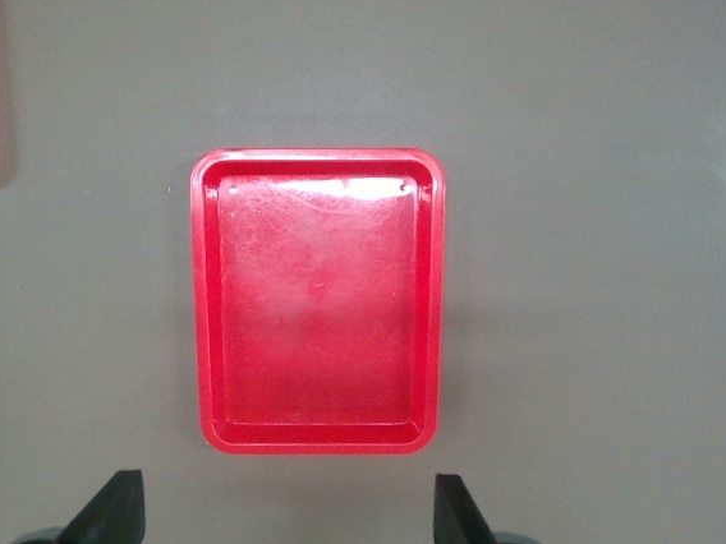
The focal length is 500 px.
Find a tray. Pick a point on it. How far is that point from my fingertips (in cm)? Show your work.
Where the fingertips would meet: at (294, 484), depth ~ 16.4 cm
Tray: at (317, 303), depth ~ 55.9 cm
Forward = object depth - fingertip depth = 55.9 - 16.4 = 39.5 cm
Right of the fingertips ~ 0.1 cm
Down from the fingertips ~ -6.1 cm
Total distance = sqrt(forward**2 + right**2 + down**2) = sqrt(39.5**2 + 0.1**2 + (-6.1)**2) = 40.0 cm
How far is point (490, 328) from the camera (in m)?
0.564
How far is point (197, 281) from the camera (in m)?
0.526
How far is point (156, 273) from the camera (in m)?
0.556
